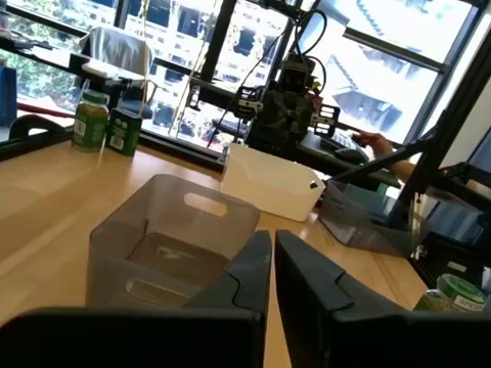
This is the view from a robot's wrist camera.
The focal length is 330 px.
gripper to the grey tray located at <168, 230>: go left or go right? left
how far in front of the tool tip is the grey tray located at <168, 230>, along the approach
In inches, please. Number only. 11.8
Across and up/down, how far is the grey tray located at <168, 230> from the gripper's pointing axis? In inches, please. 4.3 left, 5.9 down
